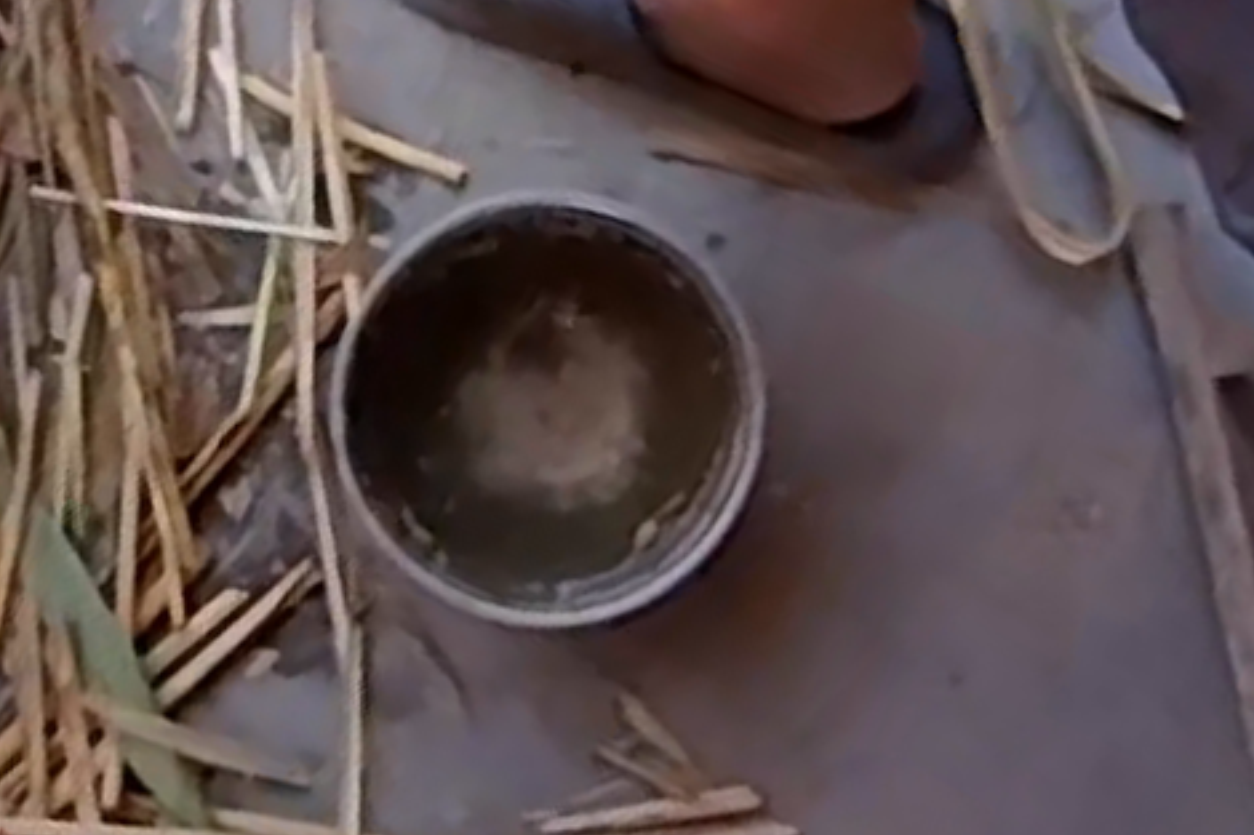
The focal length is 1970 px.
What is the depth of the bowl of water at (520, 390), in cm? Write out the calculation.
Edges: (545, 198), (545, 635)
Physical size ≈ 16.9 cm
Size in pixels = 635 − 198 = 437 px
Depth = focal length × physical size / size in pixels = 1970 × 16.9 / 437 = 76.2 cm
